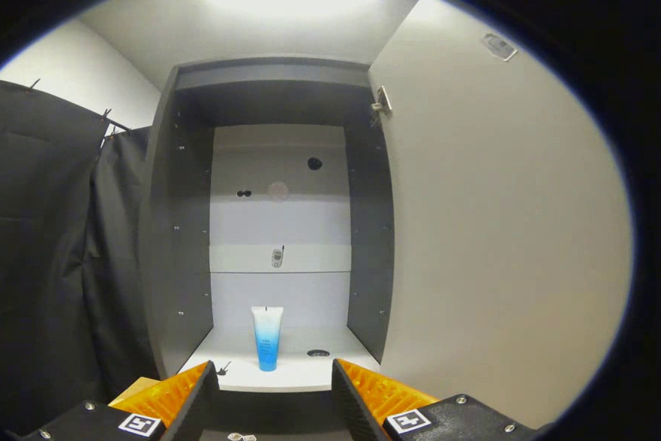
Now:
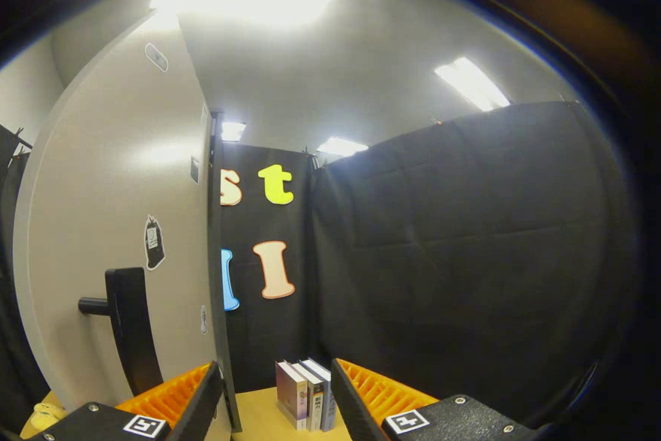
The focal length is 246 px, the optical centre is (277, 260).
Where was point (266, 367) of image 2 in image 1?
hidden
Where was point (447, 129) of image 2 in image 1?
out of view
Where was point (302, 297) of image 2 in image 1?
hidden
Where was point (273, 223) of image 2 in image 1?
hidden
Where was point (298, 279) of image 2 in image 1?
hidden
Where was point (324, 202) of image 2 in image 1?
hidden
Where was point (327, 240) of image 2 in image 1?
hidden
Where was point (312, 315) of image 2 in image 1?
hidden
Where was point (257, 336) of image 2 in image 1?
hidden
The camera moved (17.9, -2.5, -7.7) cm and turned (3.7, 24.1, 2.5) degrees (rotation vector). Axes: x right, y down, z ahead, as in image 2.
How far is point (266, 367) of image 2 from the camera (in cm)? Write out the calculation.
In image 1: hidden, so can't triangulate
Depth by eye ~ 108.9 cm
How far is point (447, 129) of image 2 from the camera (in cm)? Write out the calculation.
In image 1: out of view, so can't triangulate
Depth by eye ~ 68.5 cm
